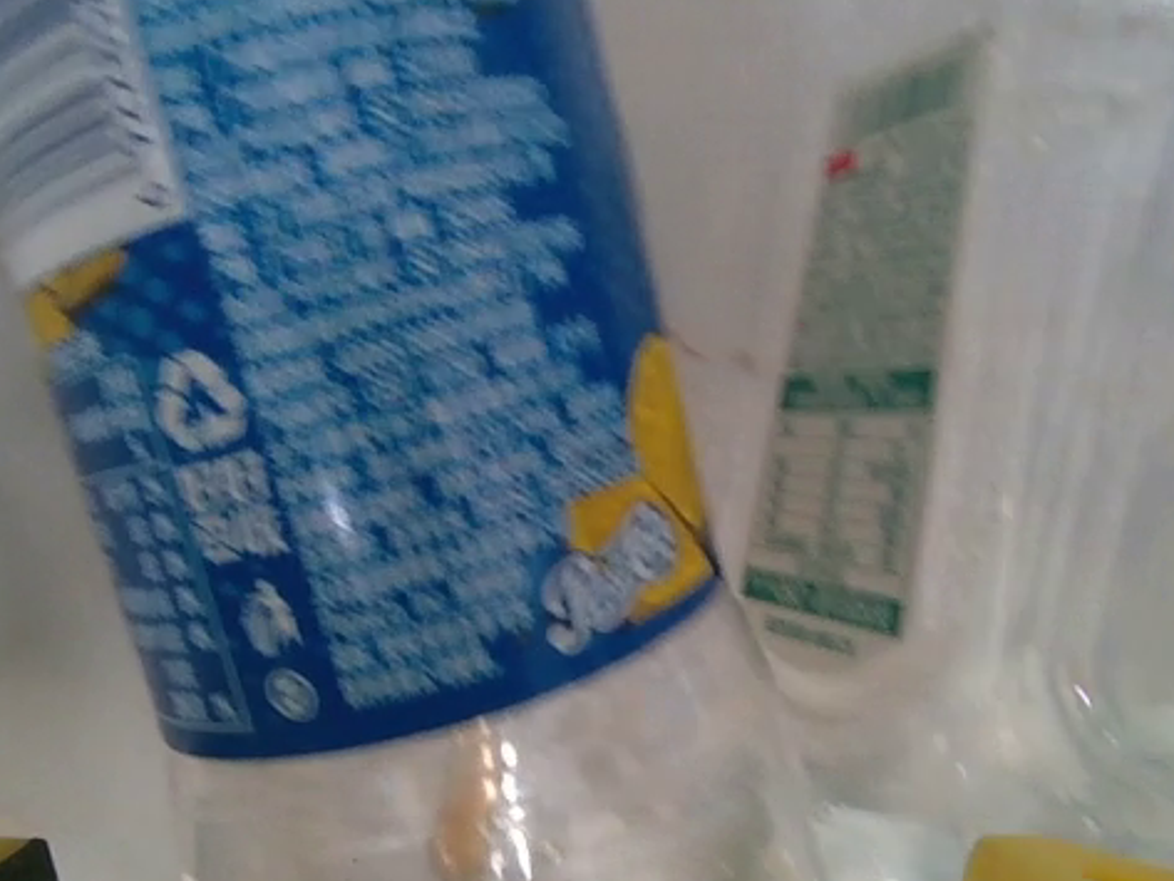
In this wrist-camera image, is the blue-and-yellow label at (x=413, y=423) closer to the camera than the green-and-white label at (x=860, y=423) or farther from it? -> closer
In this wrist-camera shot, is the blue-and-yellow label at (x=413, y=423) to the right or the left of the green-and-white label at (x=860, y=423)? -> left
